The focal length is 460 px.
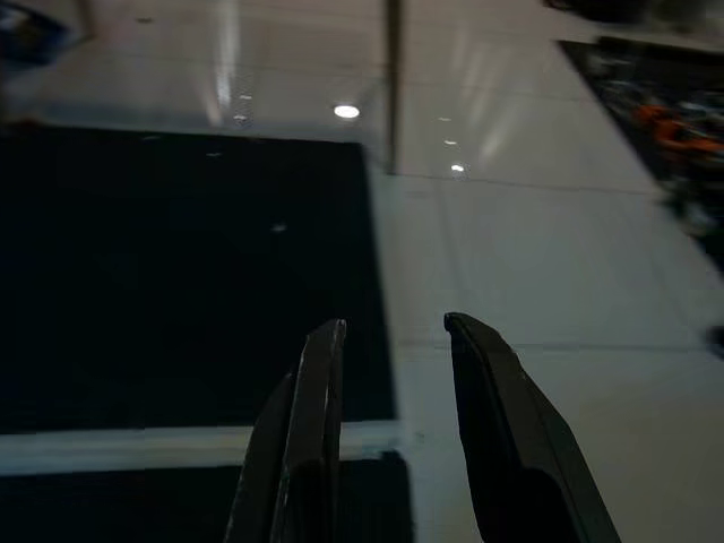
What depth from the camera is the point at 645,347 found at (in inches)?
38.55

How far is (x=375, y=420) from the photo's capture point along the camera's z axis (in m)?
0.813

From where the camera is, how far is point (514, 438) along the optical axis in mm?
70

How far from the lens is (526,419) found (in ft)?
0.243

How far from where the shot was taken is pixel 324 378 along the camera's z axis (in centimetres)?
8.3

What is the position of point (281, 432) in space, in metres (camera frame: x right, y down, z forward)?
(-0.013, 0.026, 0.073)

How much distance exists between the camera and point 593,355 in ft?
3.126

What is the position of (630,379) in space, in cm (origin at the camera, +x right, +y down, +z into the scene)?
(53.4, 22.5, 92.5)

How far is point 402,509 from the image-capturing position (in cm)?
72.6

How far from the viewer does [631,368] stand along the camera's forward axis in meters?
0.942

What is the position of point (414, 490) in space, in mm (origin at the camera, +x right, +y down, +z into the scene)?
(81, 363, 750)

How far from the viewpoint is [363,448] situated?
0.779 metres
